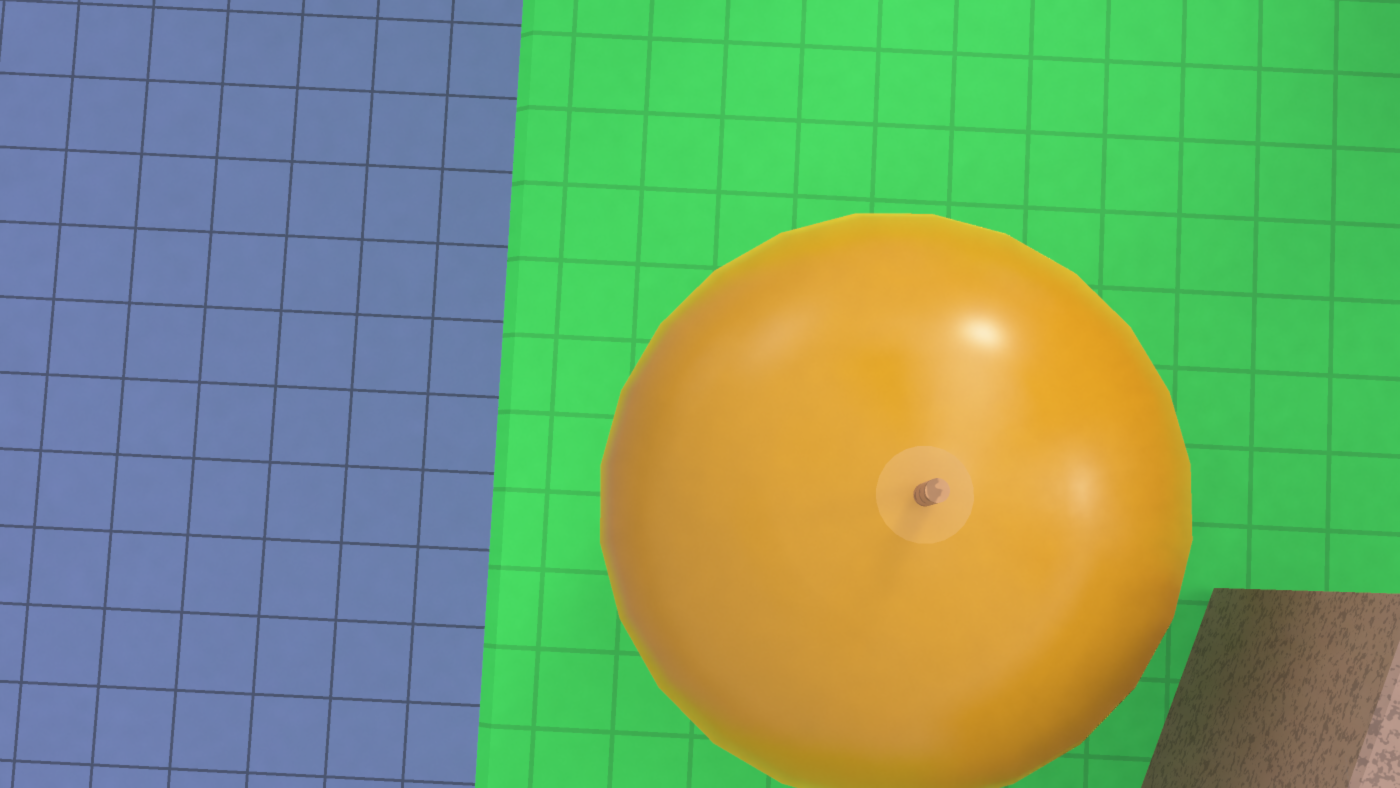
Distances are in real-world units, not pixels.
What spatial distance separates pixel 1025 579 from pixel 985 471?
12mm

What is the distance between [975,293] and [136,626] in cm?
84.5

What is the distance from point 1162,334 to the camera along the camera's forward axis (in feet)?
0.87

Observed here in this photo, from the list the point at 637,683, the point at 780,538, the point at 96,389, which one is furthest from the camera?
the point at 96,389

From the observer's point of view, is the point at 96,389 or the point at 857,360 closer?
the point at 857,360

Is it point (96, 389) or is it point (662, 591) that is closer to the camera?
point (662, 591)

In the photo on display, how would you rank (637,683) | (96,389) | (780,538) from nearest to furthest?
(780,538)
(637,683)
(96,389)

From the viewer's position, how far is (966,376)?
198 mm

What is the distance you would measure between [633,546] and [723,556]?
0.049 feet

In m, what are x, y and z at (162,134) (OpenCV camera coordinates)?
(-0.292, -0.141, 0.997)

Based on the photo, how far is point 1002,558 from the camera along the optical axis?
19.5 cm

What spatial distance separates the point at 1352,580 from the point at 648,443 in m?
0.11

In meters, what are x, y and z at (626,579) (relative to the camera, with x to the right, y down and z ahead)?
(-0.009, 0.022, 0.214)

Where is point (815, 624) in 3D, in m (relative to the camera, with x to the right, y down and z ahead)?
(0.012, 0.025, 0.197)

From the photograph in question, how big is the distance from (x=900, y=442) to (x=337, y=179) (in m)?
0.84

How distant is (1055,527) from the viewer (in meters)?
0.20

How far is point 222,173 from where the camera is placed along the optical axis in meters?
0.99

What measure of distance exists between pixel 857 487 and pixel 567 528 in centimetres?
7.5

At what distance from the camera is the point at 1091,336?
207 mm

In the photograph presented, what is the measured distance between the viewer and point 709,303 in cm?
21.5

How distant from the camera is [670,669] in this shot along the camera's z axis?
21.2cm

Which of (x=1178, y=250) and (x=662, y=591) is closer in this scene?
(x=662, y=591)

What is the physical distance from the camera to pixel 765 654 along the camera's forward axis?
7.88 inches
